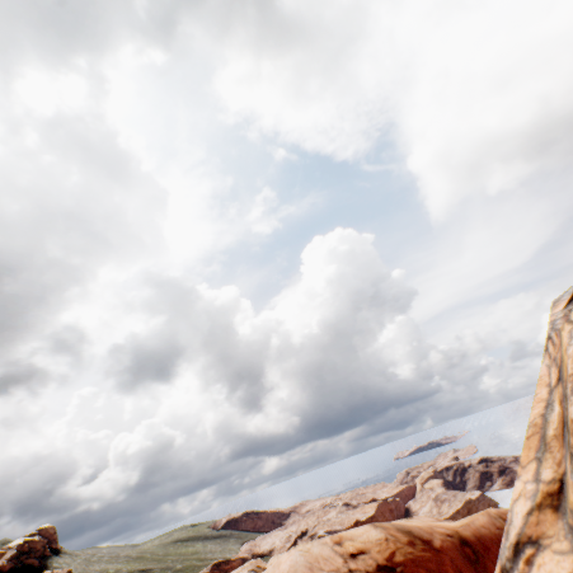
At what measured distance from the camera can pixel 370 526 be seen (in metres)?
13.5

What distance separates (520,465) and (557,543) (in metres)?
1.84

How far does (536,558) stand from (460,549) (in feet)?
26.7

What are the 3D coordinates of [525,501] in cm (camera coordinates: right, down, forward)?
(438, 398, 723)

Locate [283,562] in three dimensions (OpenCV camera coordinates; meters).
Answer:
(-0.09, 9.36, 13.04)

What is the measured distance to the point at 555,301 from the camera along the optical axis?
35.3 feet

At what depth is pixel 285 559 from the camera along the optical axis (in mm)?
13121

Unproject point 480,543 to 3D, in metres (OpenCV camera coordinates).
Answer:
(6.71, 8.94, 13.48)

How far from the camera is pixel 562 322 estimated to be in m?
9.32

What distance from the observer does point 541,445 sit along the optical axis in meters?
7.51

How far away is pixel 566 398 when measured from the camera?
6.84 m

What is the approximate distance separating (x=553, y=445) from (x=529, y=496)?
1.03m

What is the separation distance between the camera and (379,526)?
13.4 metres

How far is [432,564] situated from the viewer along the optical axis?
1186cm

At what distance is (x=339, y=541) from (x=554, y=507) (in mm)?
8797

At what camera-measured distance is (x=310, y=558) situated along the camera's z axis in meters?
12.8

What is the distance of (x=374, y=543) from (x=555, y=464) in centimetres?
811

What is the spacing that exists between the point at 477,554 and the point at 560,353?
31.7ft
